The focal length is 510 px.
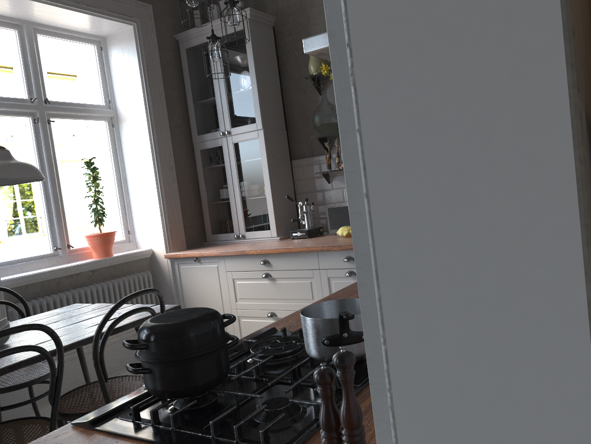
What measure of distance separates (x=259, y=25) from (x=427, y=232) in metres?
4.23

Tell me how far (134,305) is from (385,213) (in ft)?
8.78

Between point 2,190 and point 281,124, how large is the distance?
190 inches

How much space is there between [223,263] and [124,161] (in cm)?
137

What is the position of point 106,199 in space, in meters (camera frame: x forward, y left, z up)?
(8.45, 3.49, 0.37)

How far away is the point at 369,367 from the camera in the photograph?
0.53 metres

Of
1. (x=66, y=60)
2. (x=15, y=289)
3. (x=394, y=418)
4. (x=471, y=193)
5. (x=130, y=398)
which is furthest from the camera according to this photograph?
(x=66, y=60)

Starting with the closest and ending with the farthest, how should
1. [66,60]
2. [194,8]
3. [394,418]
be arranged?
[394,418], [194,8], [66,60]

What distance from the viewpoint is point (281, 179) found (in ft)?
14.4

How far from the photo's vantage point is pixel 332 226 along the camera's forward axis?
4.11m

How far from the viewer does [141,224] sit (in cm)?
448

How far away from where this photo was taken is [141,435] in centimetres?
90

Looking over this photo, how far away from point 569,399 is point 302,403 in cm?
58

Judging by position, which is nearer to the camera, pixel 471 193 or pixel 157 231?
pixel 471 193

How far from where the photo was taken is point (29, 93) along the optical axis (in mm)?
3858

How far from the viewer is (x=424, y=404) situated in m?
0.45

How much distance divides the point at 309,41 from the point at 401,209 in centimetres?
144

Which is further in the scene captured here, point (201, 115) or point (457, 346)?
point (201, 115)

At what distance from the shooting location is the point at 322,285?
3573 millimetres

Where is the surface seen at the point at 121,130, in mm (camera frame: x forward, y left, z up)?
(4465, 1713, 799)

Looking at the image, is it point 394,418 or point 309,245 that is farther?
point 309,245

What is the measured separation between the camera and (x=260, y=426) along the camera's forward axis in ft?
2.91

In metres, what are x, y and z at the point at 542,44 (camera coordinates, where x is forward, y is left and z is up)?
(0.37, -0.16, 0.13)
